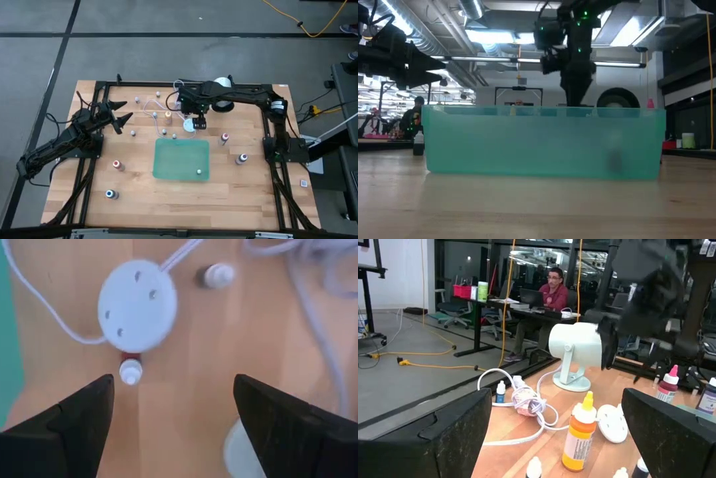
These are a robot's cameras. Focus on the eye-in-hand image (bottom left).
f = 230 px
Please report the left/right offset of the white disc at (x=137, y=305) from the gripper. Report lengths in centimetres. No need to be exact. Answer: Something like 2cm left.
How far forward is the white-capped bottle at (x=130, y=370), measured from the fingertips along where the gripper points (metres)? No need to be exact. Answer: The white-capped bottle at (x=130, y=370): 0.07m.
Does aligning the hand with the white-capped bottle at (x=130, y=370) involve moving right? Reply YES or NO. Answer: NO
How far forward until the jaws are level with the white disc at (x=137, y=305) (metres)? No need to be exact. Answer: About 0.07m along the axis.
